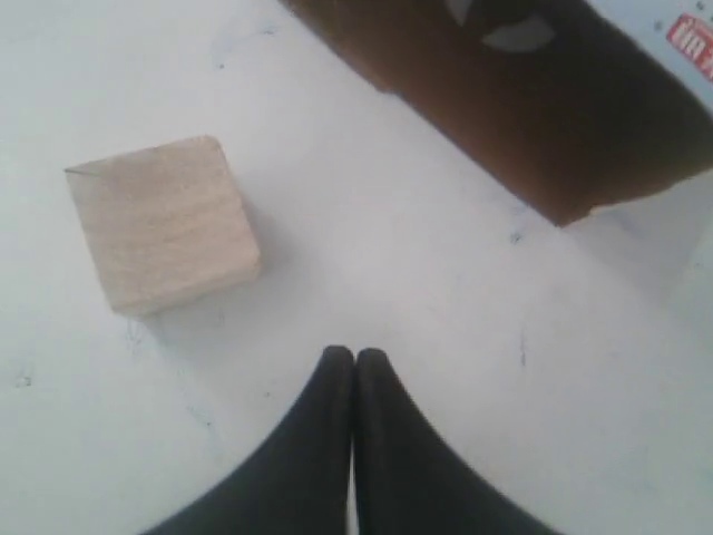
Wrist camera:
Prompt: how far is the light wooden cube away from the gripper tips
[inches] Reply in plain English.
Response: The separation between the fingertips and the light wooden cube measures 5.0 in.

